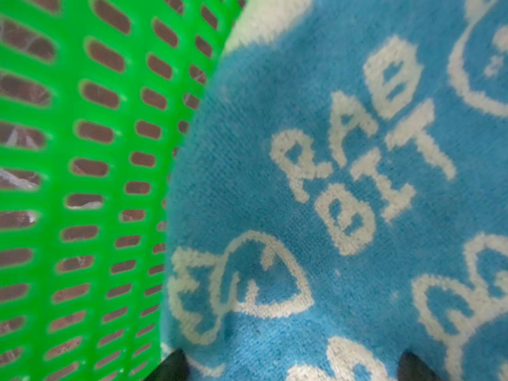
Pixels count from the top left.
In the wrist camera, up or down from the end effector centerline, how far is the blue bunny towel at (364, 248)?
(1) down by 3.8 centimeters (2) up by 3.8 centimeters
(2)
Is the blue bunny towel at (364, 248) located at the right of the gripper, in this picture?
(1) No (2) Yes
(2)
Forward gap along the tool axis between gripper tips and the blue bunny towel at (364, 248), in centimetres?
1.6 centimeters.
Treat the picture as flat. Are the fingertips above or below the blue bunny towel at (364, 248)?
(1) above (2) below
(2)
